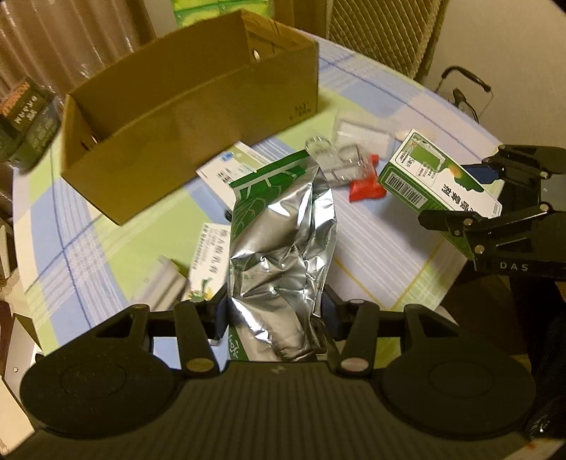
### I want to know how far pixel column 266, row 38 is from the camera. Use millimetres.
328 mm

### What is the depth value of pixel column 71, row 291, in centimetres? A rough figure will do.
27 cm

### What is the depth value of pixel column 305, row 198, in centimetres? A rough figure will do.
14 cm

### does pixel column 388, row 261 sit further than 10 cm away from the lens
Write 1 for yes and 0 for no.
1

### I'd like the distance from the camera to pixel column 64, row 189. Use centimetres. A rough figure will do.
35 cm

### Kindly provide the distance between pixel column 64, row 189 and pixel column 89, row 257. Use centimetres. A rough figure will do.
17 cm

